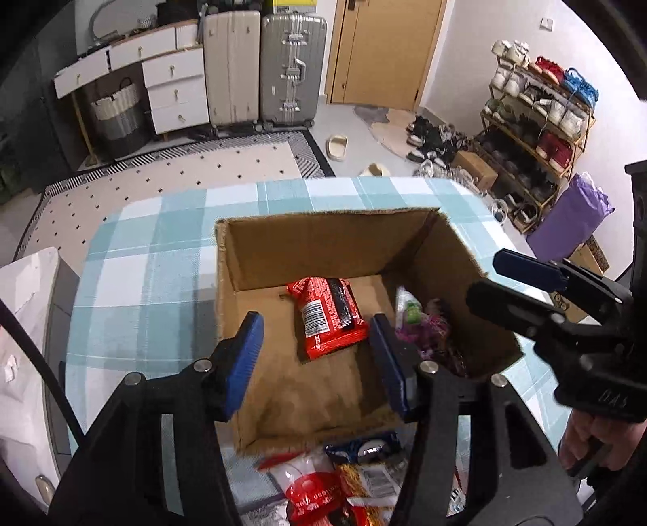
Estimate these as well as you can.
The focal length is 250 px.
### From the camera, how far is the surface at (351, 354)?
approx. 22.0 cm

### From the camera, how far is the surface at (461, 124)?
approx. 164.7 cm

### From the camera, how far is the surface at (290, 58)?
approx. 104.9 cm

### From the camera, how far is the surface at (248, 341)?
approx. 9.2 cm

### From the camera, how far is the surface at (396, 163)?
approx. 131.2 cm

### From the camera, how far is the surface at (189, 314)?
approx. 22.9 cm

